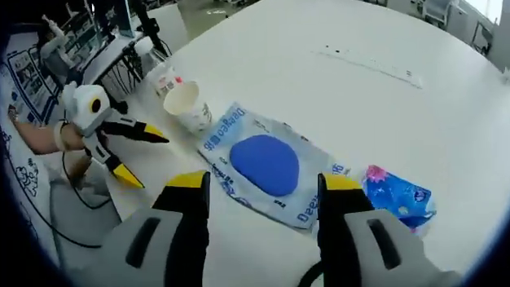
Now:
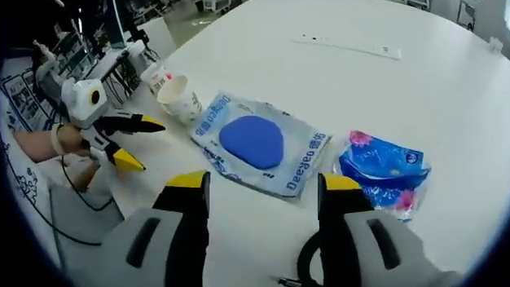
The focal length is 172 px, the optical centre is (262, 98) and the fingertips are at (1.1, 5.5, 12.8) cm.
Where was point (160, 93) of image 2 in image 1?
[168, 99]
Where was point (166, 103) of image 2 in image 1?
[174, 114]
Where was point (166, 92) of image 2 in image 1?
[174, 99]
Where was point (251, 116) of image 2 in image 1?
[266, 135]
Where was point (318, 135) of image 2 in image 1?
[335, 167]
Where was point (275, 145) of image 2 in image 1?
[289, 172]
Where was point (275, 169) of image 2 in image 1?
[288, 197]
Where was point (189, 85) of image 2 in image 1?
[200, 96]
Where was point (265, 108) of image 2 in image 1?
[283, 129]
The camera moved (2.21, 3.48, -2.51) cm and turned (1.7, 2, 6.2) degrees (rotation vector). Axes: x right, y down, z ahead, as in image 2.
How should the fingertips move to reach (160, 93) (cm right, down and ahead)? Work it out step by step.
Match in image 1: (168, 99)
Lens distortion: too large to triangulate
Estimated depth ≈ 27.6 cm
Right of the camera ≈ -18.5 cm
Down from the camera ≈ -0.9 cm
Offset = (right, down, depth) - fingertips = (-18.5, -0.9, 27.6) - (1.1, 5.5, 12.8) = (-19.6, -6.4, 14.8) cm
Between the fingers? no
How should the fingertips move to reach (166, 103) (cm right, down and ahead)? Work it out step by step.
Match in image 1: (174, 114)
Lens distortion: large, but it has little effect on this depth
Without the rotation = (174, 114) rotated by (-1.7, -2, -6.2) degrees = (169, 129)
Disparity in y = 129 - 103 = 26 px
Pixels from centre = 129 - 98 = 31 px
Depth = (focal length · move down - pixels from centre · move ahead) / disparity = (172 · 3.48 - 31 · (-2.51)) / 26 = (598.56 - (-77.81)) / 26 = 676.37 / 26 = 26.0 cm
Right of the camera ≈ -16.2 cm
Down from the camera ≈ 1.0 cm
Offset = (right, down, depth) - fingertips = (-16.2, 1.0, 26.0) - (1.1, 5.5, 12.8) = (-17.3, -4.5, 13.2) cm
Between the fingers? no
